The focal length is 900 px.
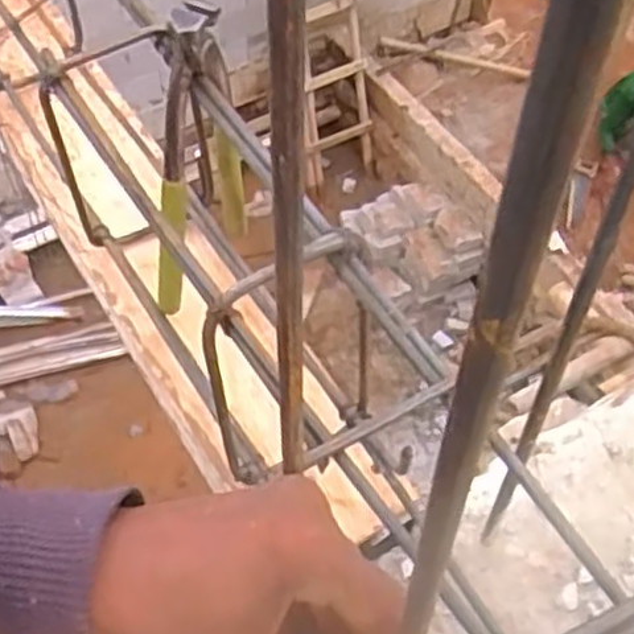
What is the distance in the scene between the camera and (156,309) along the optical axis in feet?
2.073

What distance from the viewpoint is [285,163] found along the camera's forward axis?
20.1 centimetres

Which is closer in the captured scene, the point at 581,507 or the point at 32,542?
the point at 32,542

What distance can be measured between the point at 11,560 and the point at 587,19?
26.8 cm

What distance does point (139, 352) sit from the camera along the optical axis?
64.1cm

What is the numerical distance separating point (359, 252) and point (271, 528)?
19.0cm

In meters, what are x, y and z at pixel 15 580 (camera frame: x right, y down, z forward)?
(-0.098, 0.085, 0.292)

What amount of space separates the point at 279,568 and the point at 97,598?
5.9 centimetres

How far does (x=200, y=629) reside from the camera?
0.940 ft

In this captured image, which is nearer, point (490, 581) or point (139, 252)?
point (490, 581)

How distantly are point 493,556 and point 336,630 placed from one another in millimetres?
262

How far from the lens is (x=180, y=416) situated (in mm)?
615

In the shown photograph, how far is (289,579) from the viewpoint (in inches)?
11.35

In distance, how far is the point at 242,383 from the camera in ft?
2.036

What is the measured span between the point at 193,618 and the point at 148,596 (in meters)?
0.016

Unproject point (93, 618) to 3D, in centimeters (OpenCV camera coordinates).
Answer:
(-7.1, 9.6, 28.7)

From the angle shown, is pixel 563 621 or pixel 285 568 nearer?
pixel 285 568

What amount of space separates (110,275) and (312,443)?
33.4 cm

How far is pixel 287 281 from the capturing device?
0.235 metres

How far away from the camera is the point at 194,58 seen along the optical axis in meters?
0.492

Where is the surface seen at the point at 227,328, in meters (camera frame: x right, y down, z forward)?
(-0.042, 0.005, 0.428)

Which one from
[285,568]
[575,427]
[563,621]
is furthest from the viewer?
[575,427]

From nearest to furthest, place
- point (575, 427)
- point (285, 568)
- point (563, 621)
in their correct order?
point (285, 568)
point (563, 621)
point (575, 427)
